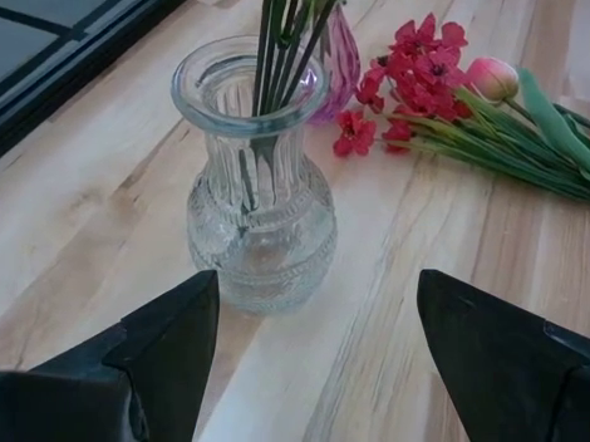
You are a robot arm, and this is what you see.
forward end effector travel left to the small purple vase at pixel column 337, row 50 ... 19.5 centimeters
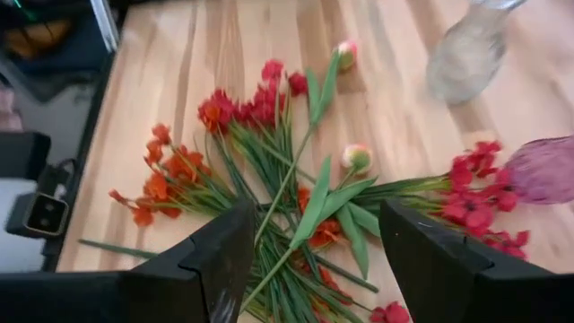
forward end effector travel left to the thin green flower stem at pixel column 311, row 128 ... 27.8 centimeters
